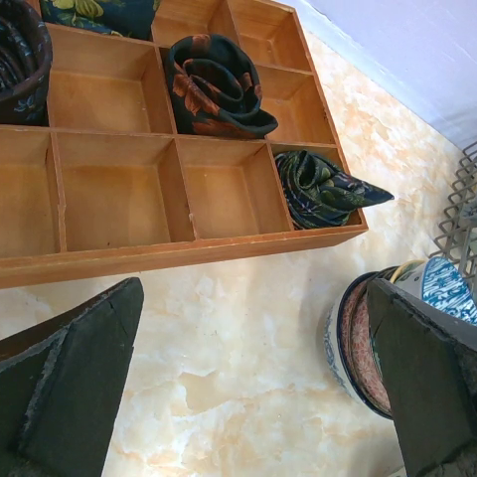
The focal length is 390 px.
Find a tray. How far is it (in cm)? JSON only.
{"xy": [100, 193], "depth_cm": 29.2}
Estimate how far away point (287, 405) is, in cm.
31.5
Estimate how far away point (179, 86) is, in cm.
28.3
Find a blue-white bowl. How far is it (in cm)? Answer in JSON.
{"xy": [433, 282], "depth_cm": 30.8}
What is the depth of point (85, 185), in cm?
28.8
